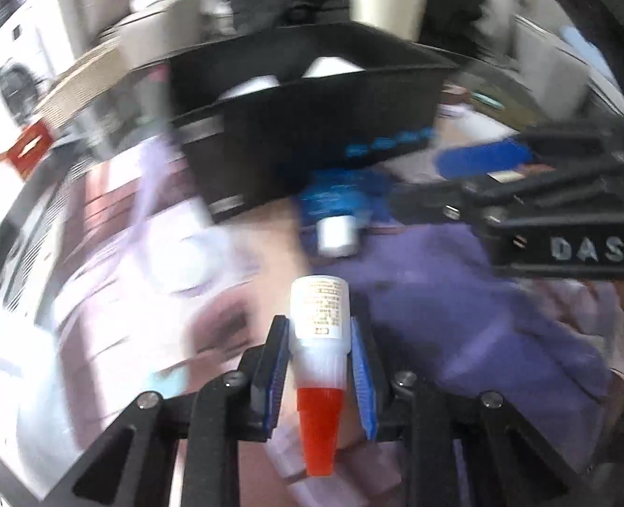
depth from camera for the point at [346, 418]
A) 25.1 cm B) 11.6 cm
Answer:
B) 11.6 cm
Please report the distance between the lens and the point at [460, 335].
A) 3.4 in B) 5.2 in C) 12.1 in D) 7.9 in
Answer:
B) 5.2 in
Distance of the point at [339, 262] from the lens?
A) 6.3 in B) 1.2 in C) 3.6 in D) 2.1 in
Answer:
A) 6.3 in
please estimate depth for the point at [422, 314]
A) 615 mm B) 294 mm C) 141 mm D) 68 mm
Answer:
C) 141 mm
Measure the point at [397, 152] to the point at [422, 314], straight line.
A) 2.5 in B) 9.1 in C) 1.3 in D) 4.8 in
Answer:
D) 4.8 in
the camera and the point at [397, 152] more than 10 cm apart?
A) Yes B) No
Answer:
A) Yes
